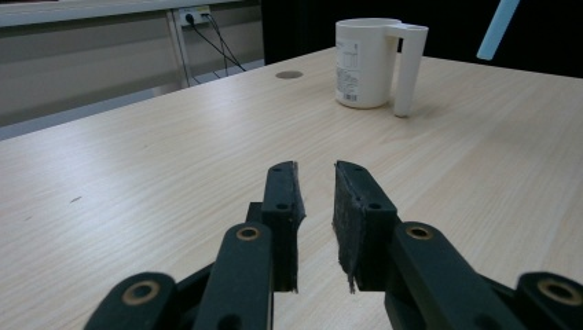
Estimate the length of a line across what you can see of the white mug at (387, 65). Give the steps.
Actual size: about 9.3 cm
Opposite edges: (338, 56), (417, 72)
Size in the image = sqrt((417 - 338)^2 + (72 - 56)^2) = 81 px
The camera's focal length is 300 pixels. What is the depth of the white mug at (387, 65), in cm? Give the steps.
Depth = focal length * actual size / size in the image = 300 * 9.3 / 81 = 34.4 cm
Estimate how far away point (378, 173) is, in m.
0.26
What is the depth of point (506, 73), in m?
0.48
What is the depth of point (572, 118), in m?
0.34
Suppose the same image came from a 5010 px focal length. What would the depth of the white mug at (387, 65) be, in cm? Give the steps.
Depth = focal length * actual size / size in the image = 5010 * 9.3 / 81 = 575.2 cm
